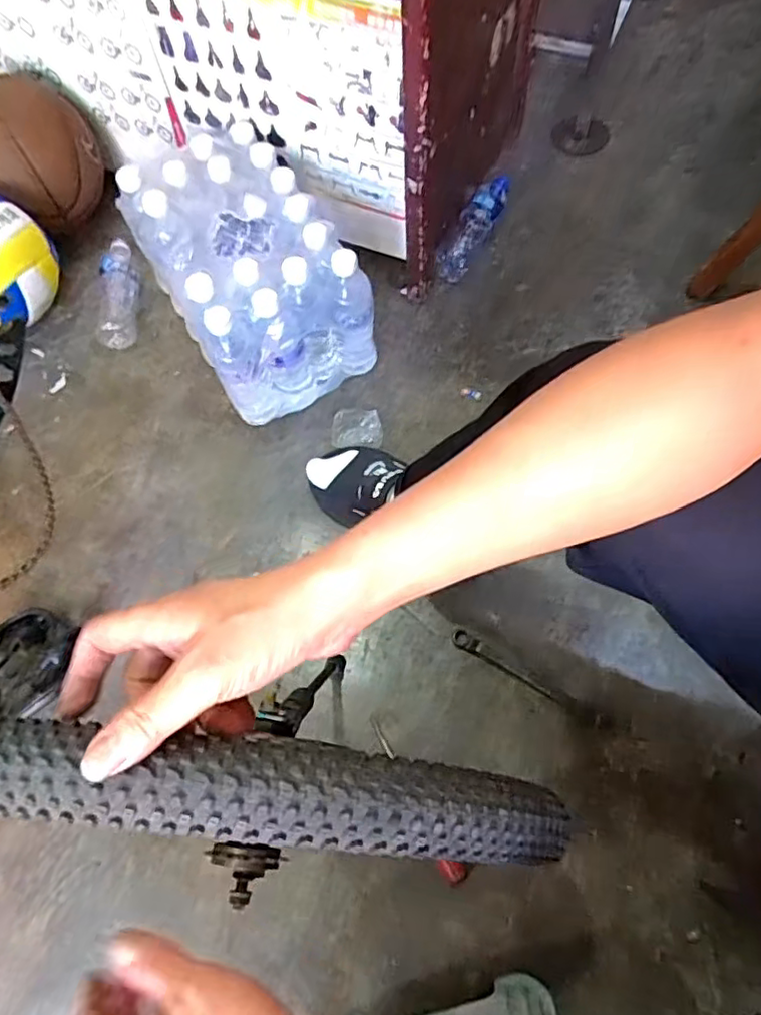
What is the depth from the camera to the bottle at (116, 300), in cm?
102.4
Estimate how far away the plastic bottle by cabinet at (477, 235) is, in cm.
103.5
